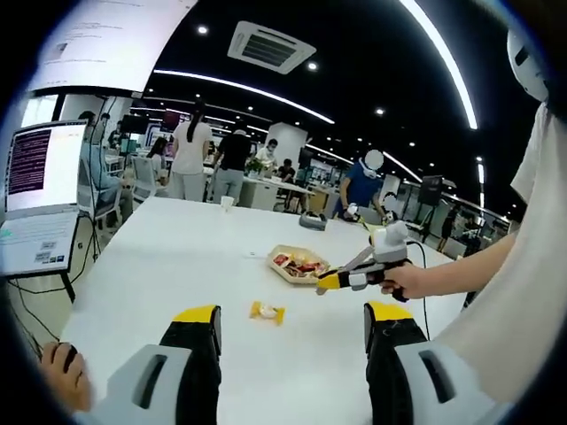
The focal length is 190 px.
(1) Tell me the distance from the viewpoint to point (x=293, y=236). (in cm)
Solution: It's about 89.4cm away.
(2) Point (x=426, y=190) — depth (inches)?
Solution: Around 72.2in.
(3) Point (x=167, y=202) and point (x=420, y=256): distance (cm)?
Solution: They're about 170.0cm apart.
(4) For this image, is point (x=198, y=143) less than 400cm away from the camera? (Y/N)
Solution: Y.
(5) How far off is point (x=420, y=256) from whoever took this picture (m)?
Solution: It's 1.131m away.
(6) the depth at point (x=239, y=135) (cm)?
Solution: It's roughly 219.0cm from the lens.
